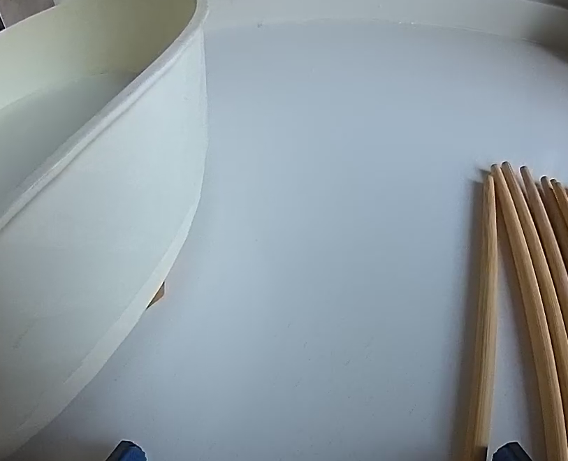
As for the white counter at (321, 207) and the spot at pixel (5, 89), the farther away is the spot at pixel (5, 89).
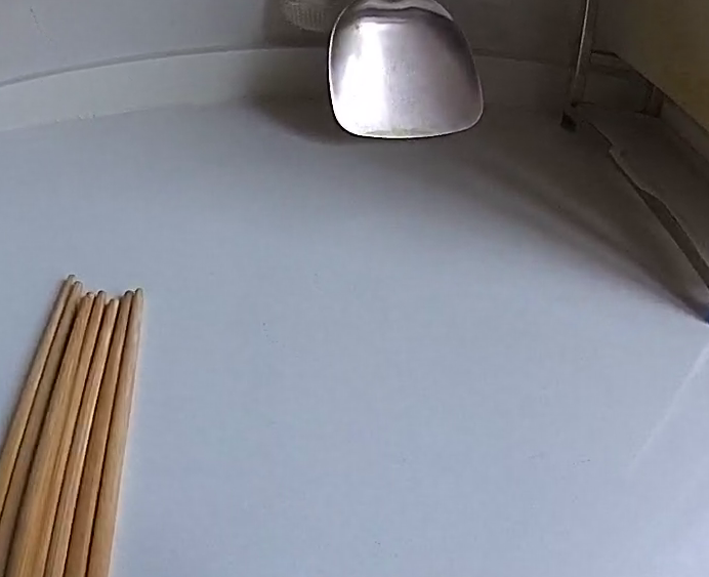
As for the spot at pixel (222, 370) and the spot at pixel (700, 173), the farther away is the spot at pixel (700, 173).
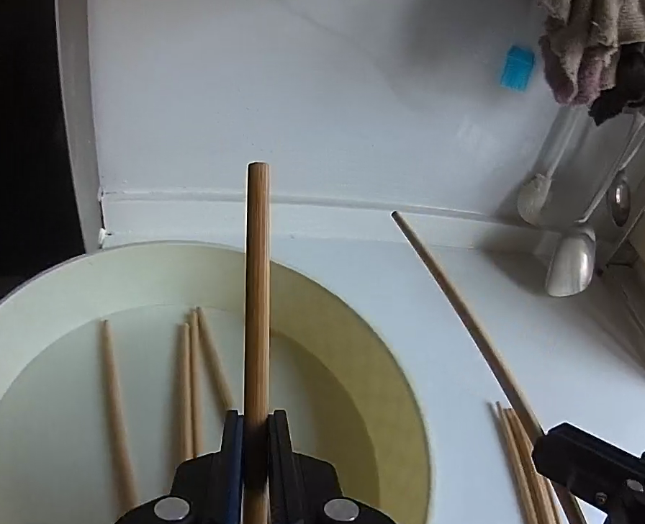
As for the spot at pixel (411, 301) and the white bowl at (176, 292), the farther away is the spot at pixel (411, 301).
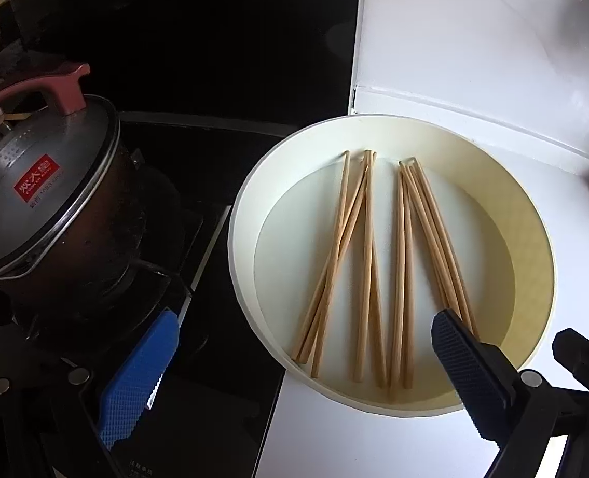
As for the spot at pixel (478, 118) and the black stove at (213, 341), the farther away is the spot at pixel (478, 118).
